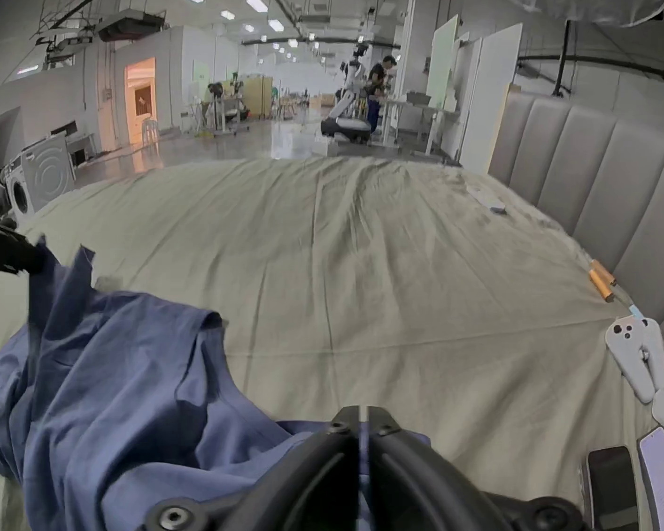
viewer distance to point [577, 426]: 146 millimeters
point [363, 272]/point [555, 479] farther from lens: point [363, 272]
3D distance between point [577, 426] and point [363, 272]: 307 millimeters
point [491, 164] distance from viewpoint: 830 millimeters
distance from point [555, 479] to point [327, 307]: 283 millimeters
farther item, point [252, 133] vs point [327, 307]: point [252, 133]
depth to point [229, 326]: 260 millimeters
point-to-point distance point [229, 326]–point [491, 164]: 998 millimeters
